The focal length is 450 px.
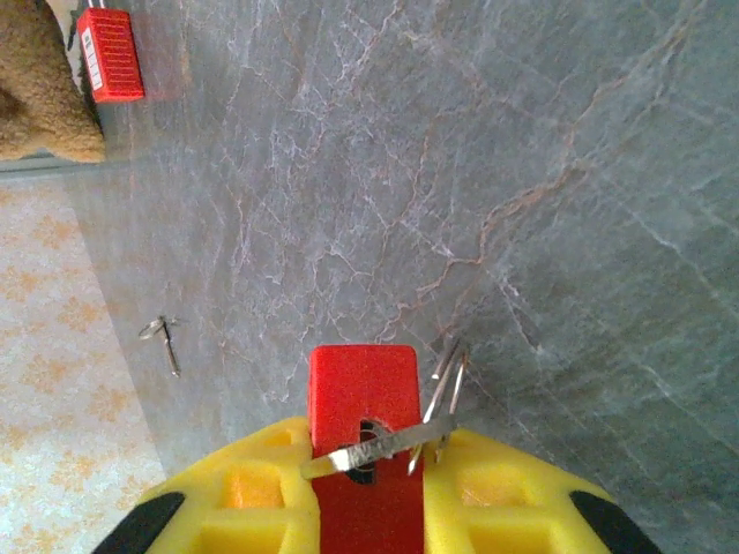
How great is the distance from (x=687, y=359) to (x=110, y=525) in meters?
0.76

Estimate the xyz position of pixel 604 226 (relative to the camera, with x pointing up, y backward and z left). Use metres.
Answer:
(0.008, -0.079, -0.041)

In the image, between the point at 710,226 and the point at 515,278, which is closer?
the point at 710,226

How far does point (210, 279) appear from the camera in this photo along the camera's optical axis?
9.90 inches

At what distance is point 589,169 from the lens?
0.08 metres

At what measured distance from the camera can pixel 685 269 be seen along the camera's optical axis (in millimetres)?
71

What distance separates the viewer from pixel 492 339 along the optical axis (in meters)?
0.10

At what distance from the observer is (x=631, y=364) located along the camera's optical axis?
81mm

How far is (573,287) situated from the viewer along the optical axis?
0.09 meters

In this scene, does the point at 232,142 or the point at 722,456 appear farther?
the point at 232,142

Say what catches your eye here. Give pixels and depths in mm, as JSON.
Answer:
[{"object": "red padlock", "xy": [361, 381], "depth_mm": 82}, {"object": "silver key", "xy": [393, 443], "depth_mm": 67}]

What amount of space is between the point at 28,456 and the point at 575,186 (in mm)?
764

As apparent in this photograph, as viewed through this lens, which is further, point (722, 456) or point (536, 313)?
point (536, 313)

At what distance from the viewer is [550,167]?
8.4cm

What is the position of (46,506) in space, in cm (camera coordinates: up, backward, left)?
(-30.7, -59.0, 43.2)

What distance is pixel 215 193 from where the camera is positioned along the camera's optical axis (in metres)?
0.21

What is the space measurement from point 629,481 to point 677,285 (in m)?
0.04

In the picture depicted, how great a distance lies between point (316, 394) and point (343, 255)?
0.07 m
